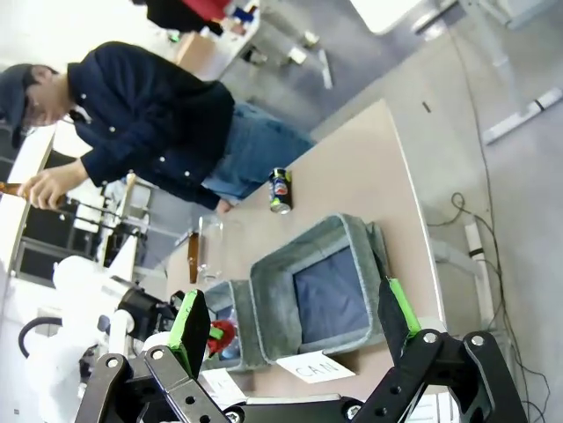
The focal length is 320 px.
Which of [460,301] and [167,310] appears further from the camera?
[460,301]

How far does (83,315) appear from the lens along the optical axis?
0.504 meters

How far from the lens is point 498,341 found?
936mm

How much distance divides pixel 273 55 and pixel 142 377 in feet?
11.201

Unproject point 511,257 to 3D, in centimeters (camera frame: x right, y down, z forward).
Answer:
(91.2, 15.7, 104.3)

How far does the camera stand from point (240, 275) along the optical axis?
0.929m

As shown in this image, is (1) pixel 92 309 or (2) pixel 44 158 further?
(2) pixel 44 158

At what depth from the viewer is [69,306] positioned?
51.5cm

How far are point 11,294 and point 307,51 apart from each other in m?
5.656

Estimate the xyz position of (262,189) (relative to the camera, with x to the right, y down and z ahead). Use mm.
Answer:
(-56, -86, 952)

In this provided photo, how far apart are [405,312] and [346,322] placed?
0.500 meters

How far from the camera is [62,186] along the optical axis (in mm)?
628

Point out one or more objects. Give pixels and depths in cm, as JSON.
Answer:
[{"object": "basket", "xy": [352, 231], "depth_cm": 51.0}, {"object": "black can", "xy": [280, 190], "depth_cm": 80.9}, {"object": "person", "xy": [159, 115], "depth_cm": 72.3}]

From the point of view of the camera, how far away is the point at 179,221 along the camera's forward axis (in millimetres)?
3853

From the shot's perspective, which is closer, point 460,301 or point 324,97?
point 460,301

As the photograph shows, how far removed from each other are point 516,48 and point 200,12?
2.021 m

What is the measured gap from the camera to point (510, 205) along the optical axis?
1.091m

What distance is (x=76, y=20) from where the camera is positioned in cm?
323.1
